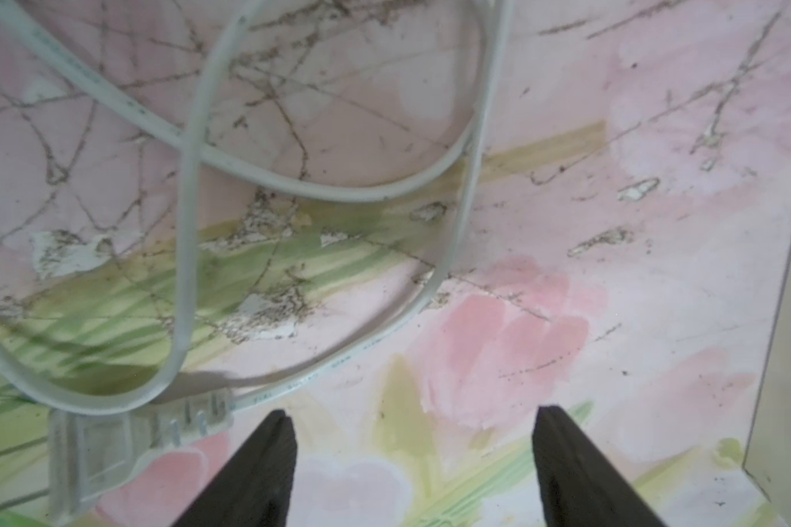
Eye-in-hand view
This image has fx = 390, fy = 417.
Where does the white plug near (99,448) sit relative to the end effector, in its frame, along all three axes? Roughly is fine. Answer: The move is 3 inches to the left, 1 inch down and 0 inches forward.
